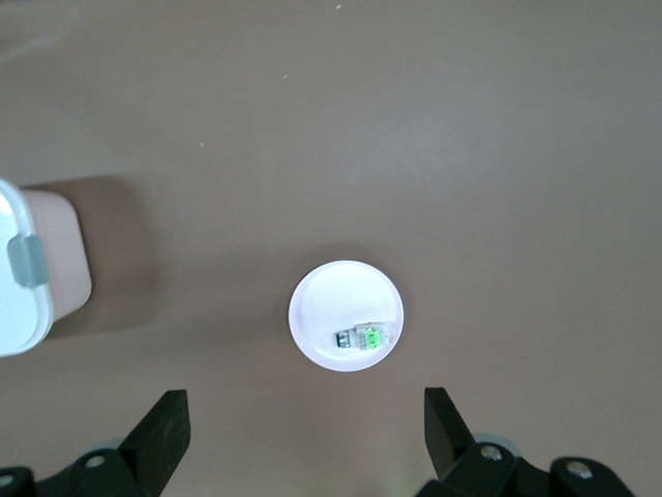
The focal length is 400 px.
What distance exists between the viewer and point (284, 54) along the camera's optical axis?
607 mm

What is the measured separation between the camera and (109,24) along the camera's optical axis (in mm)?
608

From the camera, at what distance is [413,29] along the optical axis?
1.957ft

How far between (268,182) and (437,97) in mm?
291

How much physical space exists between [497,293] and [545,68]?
0.352m

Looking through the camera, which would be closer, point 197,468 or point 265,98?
point 265,98

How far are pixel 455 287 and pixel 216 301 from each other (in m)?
0.393

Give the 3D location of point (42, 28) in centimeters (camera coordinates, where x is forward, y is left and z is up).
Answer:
(61.1, 44.7, 34.1)

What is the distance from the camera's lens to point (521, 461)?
0.105 metres

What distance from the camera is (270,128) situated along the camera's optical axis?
0.623 meters

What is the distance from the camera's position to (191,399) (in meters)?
0.689

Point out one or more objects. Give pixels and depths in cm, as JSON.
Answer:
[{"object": "pale pink plate", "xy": [345, 296], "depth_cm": 65.1}]

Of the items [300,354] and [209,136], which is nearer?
[209,136]

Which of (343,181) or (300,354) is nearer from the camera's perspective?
(343,181)

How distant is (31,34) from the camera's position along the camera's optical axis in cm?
61.3

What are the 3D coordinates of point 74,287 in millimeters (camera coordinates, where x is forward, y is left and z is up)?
(600, 391, -56)

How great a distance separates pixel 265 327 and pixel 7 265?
14.15 inches

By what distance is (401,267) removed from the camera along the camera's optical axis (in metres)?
0.647
